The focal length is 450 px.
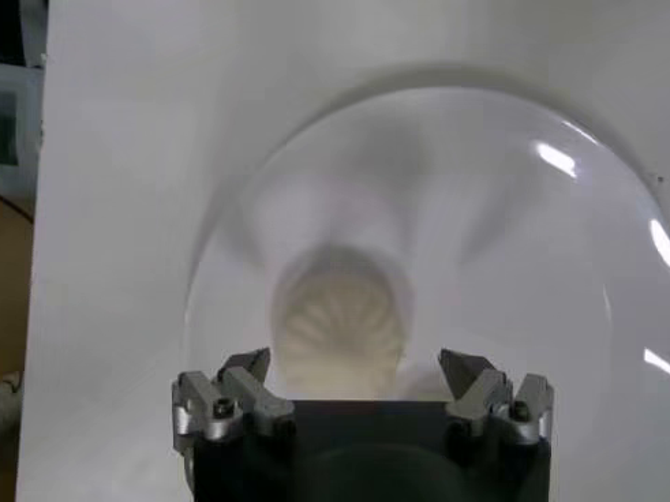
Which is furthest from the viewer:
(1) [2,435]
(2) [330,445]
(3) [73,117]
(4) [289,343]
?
(1) [2,435]

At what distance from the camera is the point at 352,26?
0.926ft

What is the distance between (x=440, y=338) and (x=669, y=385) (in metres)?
0.150

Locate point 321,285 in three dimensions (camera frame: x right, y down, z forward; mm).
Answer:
(-8, 20, 257)

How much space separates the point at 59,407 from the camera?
11.26 inches

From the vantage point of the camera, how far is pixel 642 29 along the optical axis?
290mm

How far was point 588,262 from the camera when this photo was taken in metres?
0.288

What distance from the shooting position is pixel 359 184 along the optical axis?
0.275 meters

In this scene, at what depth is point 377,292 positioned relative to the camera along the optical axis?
27.1cm

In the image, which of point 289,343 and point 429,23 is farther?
point 429,23

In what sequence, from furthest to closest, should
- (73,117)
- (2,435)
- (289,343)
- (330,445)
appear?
1. (2,435)
2. (73,117)
3. (289,343)
4. (330,445)

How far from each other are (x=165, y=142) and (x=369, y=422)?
21.5 centimetres

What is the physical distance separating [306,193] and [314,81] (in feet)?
0.245

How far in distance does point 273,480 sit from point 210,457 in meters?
0.023

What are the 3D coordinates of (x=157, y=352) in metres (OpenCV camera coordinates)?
(-0.115, 0.066, 0.287)

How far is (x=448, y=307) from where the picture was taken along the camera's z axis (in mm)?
290

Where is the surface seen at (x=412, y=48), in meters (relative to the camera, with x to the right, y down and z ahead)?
(0.050, -0.129, 0.285)

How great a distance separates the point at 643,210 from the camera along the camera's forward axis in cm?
26.7

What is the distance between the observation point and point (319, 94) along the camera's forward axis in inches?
11.17

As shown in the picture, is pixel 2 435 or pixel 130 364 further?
pixel 2 435

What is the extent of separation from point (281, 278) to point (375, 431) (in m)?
0.143

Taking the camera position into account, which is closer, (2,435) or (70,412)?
(70,412)

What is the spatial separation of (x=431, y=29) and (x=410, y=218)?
4.80 inches
